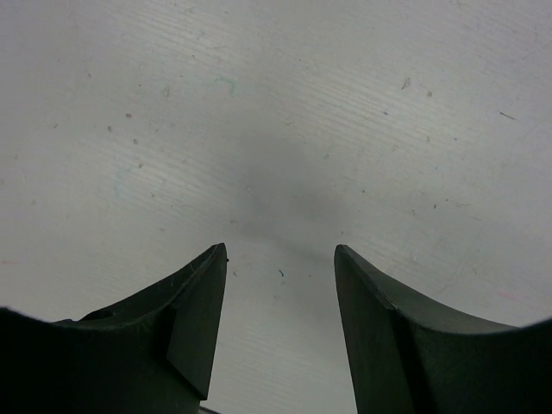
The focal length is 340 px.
Now find how far the bare white table @ [276, 130] is from the spot at [266, 383]. Measure in cm. Answer in JSON.
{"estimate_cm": 18.3}
Find the distance between the bare white table @ [276, 130] and the camera. Measure in cm. Answer in JSON.
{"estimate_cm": 20.9}
Distance of the spot at [508, 262] from the lens? Measure in cm. Answer in JSON.
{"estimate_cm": 21.9}
How far is it from the spot at [149, 68] over to the spot at [125, 334]? Measure in cm. Answer in JSON.
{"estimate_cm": 19.3}
